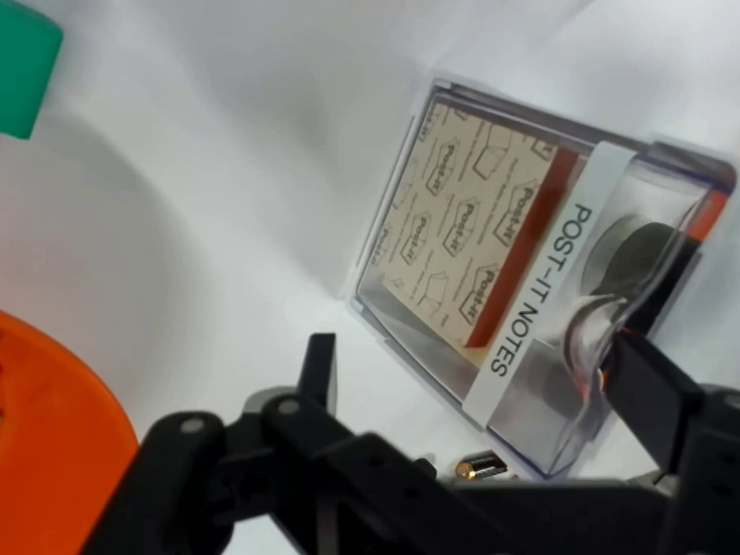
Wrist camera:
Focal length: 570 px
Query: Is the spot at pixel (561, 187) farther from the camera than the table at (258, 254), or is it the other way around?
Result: The table at (258, 254) is deeper.
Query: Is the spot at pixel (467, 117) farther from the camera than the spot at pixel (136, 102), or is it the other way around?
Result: The spot at pixel (467, 117) is deeper.
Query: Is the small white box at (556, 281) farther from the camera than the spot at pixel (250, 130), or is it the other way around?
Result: The spot at pixel (250, 130) is deeper.
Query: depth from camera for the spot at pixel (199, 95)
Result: Looks like 0.194 m.
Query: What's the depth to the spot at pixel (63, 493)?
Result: Looks like 0.194 m.
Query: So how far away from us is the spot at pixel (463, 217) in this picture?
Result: I'd estimate 0.216 m.
